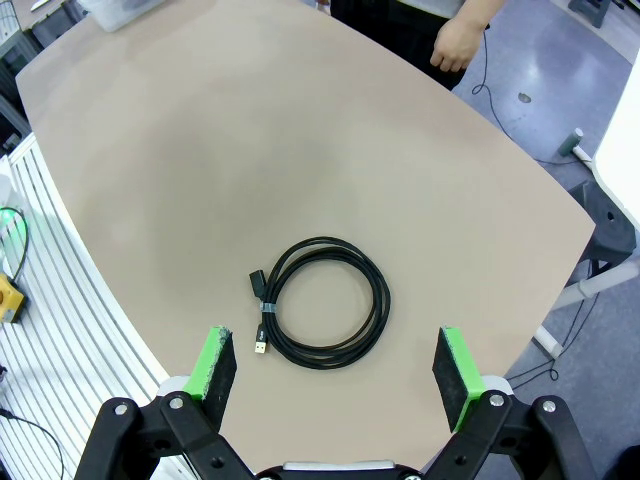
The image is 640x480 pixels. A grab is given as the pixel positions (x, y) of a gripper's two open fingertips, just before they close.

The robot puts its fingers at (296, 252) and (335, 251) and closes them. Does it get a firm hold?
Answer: No

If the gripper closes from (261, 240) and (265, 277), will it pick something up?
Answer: No

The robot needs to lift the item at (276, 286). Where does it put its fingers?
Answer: [[254, 309], [286, 306]]

